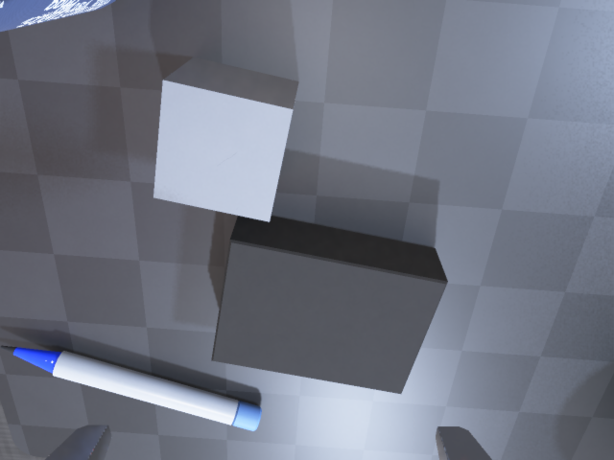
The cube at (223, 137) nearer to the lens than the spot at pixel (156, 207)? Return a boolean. True
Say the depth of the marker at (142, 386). Depth: 9.6 inches.
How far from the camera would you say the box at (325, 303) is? The depth is 7.7 inches.
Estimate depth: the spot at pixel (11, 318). Roughly 9.4 inches.
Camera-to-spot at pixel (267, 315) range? Roughly 7.8 inches.
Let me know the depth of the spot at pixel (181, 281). 8.9 inches from the camera.
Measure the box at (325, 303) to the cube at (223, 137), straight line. Close to 3.1 inches.
